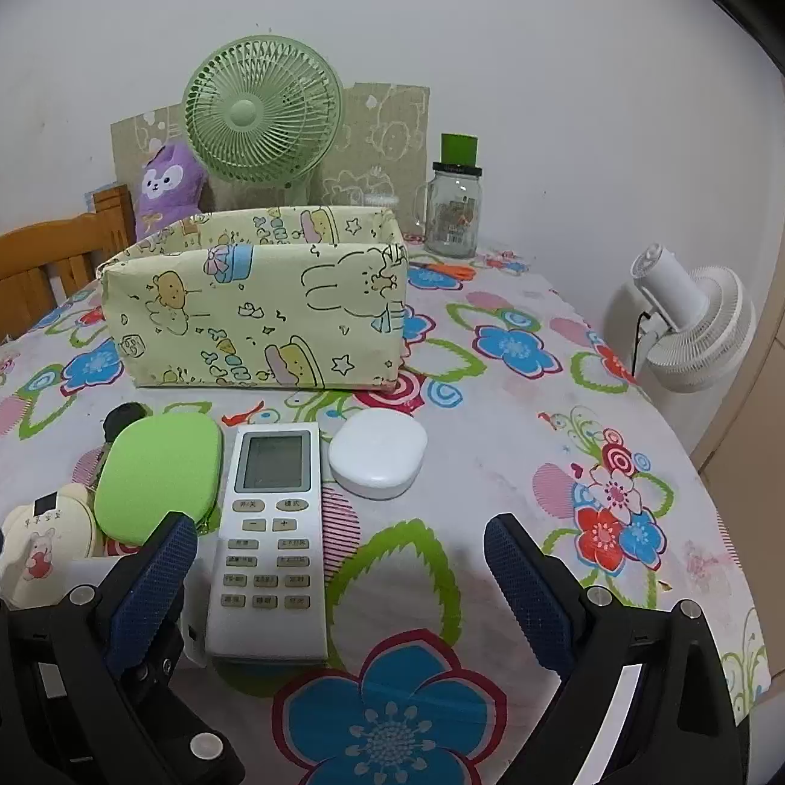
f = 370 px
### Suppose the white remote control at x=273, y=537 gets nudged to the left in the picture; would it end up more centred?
no

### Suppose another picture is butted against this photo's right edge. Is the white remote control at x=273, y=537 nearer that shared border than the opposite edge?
no

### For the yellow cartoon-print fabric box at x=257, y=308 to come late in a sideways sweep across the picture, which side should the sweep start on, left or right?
right

